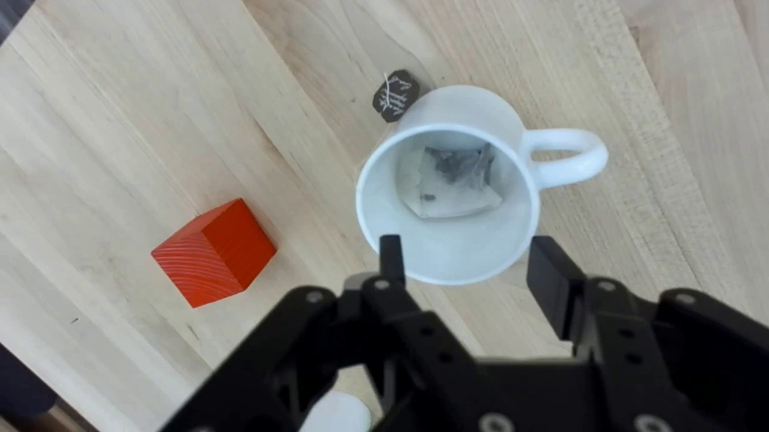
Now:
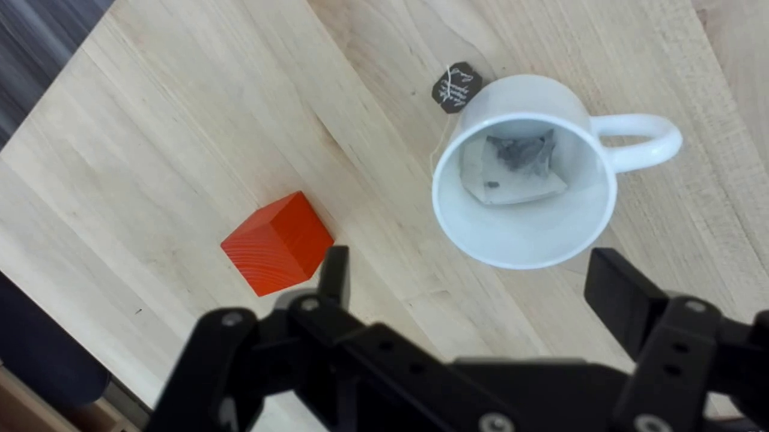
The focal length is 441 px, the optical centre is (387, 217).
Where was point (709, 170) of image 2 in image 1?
[646, 187]
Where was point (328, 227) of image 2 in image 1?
[271, 236]
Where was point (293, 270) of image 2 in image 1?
[228, 281]
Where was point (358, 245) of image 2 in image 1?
[301, 255]
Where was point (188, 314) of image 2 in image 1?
[128, 324]
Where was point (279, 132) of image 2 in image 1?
[217, 136]
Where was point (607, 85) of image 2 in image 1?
[545, 99]
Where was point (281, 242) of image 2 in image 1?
[214, 252]
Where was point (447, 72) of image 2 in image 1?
[386, 80]
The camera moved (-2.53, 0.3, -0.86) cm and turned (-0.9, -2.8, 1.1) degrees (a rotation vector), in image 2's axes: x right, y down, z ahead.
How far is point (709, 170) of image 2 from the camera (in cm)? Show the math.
Match in image 1: (646, 187)
Lens distortion: small
With the camera's turn undone = (646, 187) rotated by (0.9, 2.8, -1.1) degrees = (676, 174)
Parallax in x = 676 - 709 = -33 px
Pixels from centre = 676 - 387 = 289 px
Depth = (focal length × move right - pixels from centre × move ahead) / parallax = (441 × (-2.53) - 289 × (-0.86)) / (-33) = (-1115.73 - (-248.54)) / (-33) = -867.19 / (-33) = 26.3 cm
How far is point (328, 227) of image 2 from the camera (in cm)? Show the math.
Match in image 1: (271, 236)
Lens distortion: small
With the camera's turn undone = (271, 236) rotated by (0.9, 2.8, -1.1) degrees = (294, 231)
Parallax in x = 294 - 328 = -34 px
Pixels from centre = 294 - 387 = -93 px
Depth = (focal length × move right - pixels from centre × move ahead) / parallax = (441 × (-2.53) - (-93) × (-0.86)) / (-34) = (-1115.73 - 79.98) / (-34) = -1195.71 / (-34) = 35.2 cm
